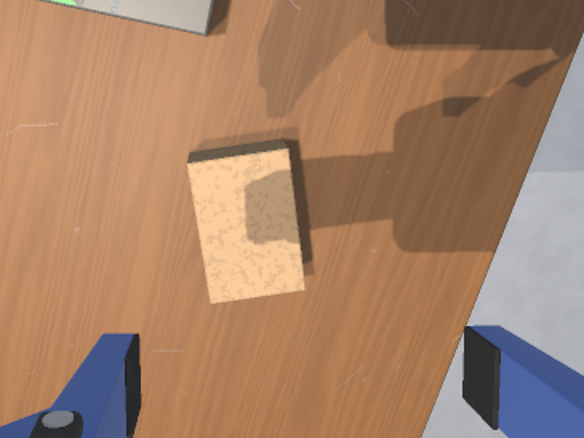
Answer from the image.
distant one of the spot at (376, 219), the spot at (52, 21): The spot at (376, 219).
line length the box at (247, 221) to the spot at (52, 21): 5.8 in.
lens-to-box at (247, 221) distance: 12.1 in.
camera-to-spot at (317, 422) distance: 15.2 in.
